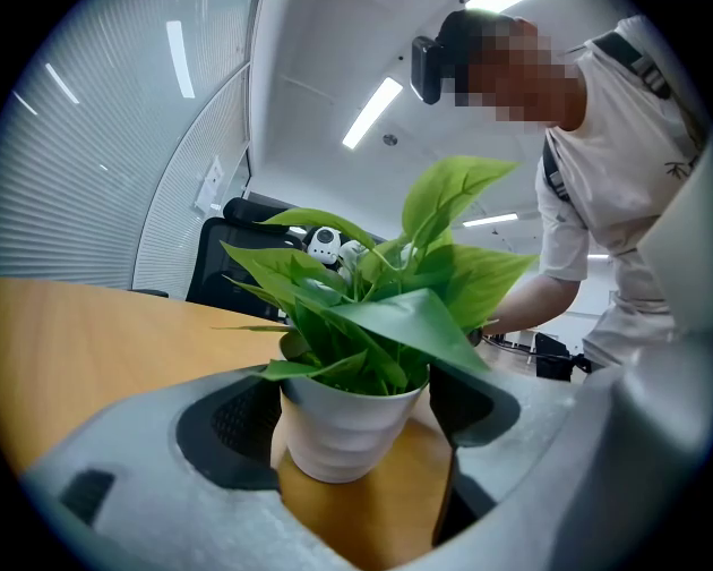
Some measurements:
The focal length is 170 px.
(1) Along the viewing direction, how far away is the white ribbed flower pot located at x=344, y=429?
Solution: 0.084m
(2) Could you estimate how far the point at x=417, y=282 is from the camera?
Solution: 0.100m
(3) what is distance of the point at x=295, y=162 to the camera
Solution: 2.762m
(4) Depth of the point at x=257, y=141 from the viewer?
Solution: 1.800m
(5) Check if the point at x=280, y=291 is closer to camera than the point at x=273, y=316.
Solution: yes
